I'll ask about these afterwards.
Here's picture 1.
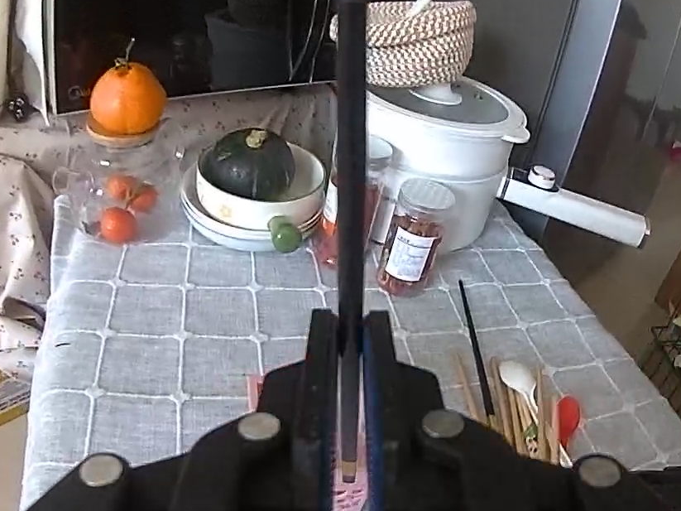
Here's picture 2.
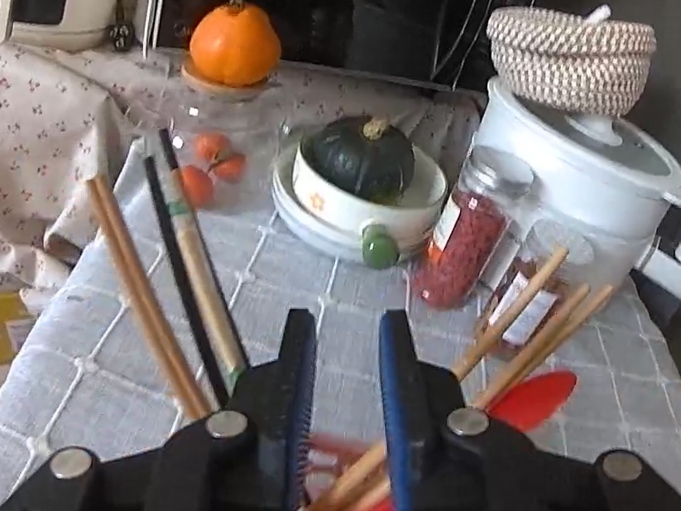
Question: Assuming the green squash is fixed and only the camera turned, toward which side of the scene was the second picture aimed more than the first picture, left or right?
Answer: left

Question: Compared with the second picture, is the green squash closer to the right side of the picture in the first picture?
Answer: no

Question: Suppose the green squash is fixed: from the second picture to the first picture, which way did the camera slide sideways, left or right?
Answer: right

